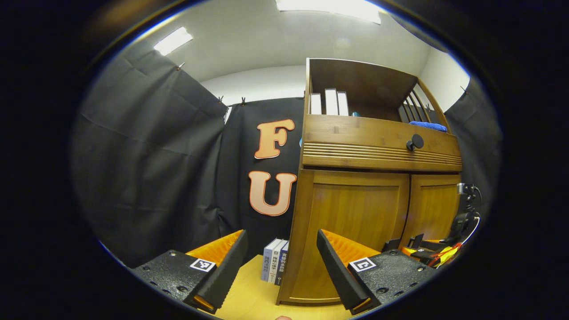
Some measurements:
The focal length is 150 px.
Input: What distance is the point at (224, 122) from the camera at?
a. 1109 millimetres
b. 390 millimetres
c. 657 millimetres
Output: a
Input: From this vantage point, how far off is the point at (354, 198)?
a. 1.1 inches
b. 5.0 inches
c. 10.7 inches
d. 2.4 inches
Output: c
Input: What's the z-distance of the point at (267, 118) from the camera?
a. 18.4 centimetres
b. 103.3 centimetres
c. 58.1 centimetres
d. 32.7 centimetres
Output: b
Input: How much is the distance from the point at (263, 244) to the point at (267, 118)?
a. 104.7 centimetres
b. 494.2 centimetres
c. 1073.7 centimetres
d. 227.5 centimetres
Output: a
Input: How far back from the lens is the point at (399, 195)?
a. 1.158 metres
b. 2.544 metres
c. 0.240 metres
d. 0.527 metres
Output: c
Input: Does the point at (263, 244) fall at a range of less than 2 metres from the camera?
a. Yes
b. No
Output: a
